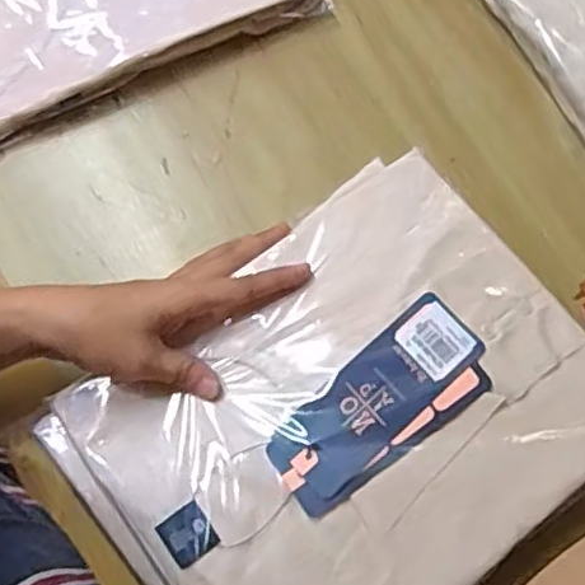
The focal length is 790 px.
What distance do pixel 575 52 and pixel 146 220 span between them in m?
0.30

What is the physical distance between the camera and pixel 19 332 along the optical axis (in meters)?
0.39

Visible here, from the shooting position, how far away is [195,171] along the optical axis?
1.645 ft

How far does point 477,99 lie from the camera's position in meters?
0.53

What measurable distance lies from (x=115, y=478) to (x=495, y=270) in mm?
236

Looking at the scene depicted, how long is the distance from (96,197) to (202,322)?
0.12 metres

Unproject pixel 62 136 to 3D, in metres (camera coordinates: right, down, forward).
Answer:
(-0.146, -0.100, 0.501)

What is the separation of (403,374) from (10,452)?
224 millimetres

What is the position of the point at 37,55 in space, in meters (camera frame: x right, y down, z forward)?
(-0.159, -0.149, 0.489)

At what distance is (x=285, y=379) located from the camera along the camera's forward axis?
423mm

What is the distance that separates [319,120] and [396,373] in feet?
0.61

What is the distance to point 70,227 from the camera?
488mm

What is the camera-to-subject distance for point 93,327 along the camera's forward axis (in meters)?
0.39

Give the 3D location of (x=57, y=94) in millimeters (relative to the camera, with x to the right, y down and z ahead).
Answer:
(-145, -123, 486)

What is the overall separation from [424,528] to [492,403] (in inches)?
2.91

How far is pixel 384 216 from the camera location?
0.45m

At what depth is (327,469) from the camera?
1.333 ft

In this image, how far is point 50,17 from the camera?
49.8 cm
